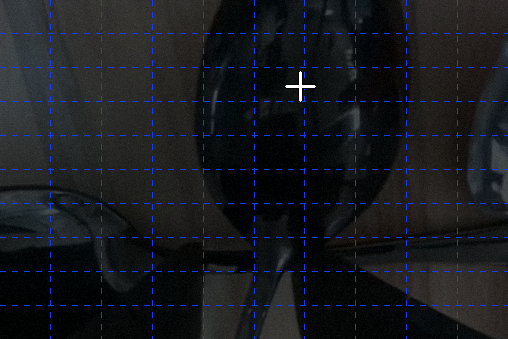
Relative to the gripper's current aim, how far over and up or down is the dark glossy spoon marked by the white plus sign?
right by 0.3 in, up by 1.6 in
